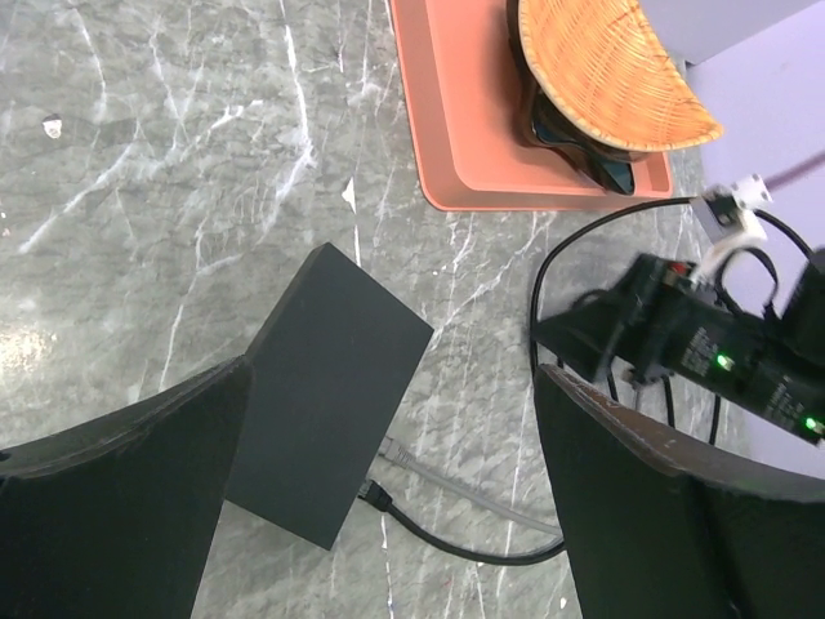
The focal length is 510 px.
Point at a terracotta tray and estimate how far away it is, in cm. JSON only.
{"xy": [451, 116], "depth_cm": 38.2}
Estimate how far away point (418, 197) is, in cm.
40.2
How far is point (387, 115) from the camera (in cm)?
39.5
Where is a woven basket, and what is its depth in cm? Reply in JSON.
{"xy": [606, 66], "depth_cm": 48.5}
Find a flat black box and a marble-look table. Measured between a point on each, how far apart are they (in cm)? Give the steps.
Flat black box: pixel (324, 401), depth ≈ 30.3 cm
Marble-look table: pixel (156, 155), depth ≈ 29.0 cm
Difference in the image plane ≈ 17.3 cm
Depth difference = 30.3 - 29.0 = 1.3 cm
Total distance = sqrt(difference in the image plane^2 + depth difference^2) = sqrt(17.3^2 + 1.3^2) = 17.3 cm
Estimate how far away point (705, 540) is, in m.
0.06
